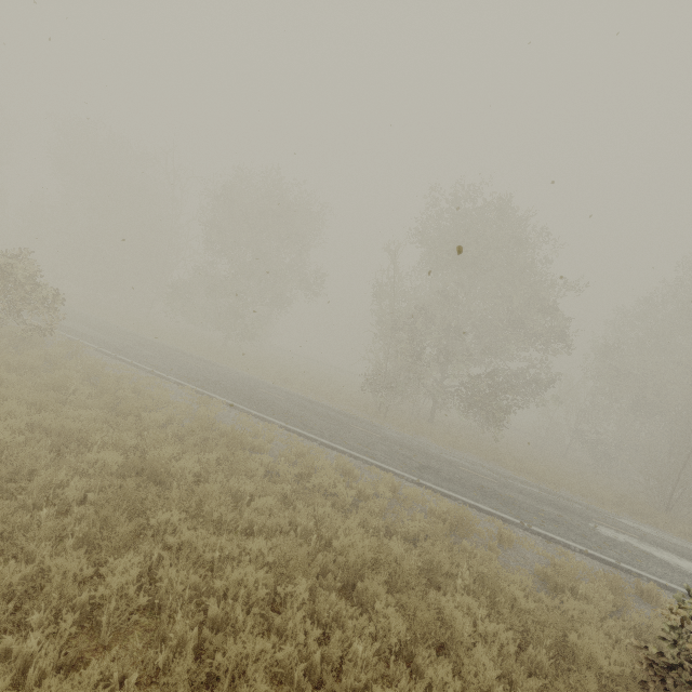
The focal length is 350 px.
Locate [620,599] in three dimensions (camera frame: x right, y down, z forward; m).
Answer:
(5.76, 5.33, 7.27)

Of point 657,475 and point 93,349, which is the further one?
point 657,475

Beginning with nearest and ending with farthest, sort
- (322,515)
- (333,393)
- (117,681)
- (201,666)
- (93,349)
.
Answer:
(117,681), (201,666), (322,515), (93,349), (333,393)

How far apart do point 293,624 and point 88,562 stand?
2617 millimetres

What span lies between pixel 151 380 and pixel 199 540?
10.4 meters

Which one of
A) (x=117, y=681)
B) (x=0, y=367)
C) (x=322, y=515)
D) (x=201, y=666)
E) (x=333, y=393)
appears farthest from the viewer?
(x=333, y=393)

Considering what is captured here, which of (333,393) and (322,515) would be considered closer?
(322,515)

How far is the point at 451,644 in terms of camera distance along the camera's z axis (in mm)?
4848

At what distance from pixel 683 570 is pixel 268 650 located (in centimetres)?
1374

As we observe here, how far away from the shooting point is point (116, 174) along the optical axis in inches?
1342

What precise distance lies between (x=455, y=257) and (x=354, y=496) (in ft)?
54.9

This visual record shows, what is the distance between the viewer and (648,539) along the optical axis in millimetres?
12836

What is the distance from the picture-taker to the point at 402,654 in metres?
4.57

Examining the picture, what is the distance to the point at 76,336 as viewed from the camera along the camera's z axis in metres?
16.1

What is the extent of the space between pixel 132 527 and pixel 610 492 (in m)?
25.1

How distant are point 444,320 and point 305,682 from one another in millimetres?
21301

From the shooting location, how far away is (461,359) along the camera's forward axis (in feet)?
73.4

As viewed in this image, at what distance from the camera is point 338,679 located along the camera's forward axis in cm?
404

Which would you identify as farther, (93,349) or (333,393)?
(333,393)

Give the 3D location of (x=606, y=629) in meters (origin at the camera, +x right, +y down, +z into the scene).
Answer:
(4.74, 5.17, 6.30)

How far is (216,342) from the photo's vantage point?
31.7 m
